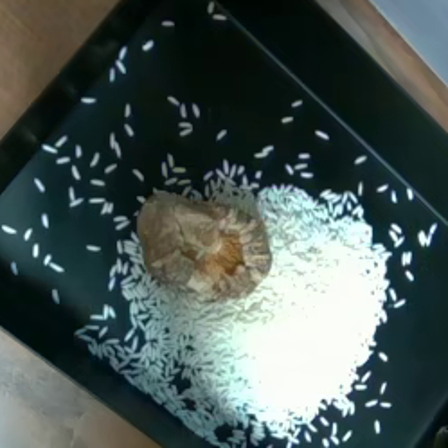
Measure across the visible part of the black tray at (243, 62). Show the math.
Physical size ≈ 19.8 cm
Edges: (149, 434), (413, 104)
Size in the image = √((413 − 149)² + (434 − 104)²) = 423 px
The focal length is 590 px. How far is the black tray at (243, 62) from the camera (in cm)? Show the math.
Depth = focal length × physical size / size in the image = 590 × 19.8 / 423 = 27.6 cm
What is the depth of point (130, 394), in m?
0.275
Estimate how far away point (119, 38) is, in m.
0.267
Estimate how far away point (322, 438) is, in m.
0.300
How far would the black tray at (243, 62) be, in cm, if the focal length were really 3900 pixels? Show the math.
Depth = focal length × physical size / size in the image = 3900 × 19.8 / 423 = 182.6 cm
